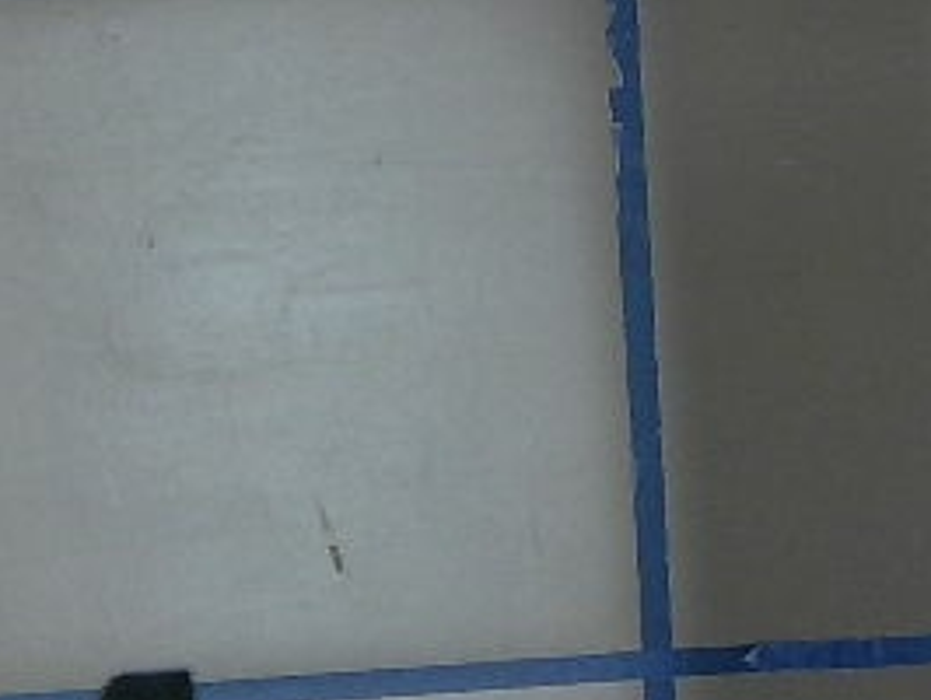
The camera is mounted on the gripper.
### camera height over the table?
Around 19.5 inches

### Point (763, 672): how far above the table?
Around 0.0 inches

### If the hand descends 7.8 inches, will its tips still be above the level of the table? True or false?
True

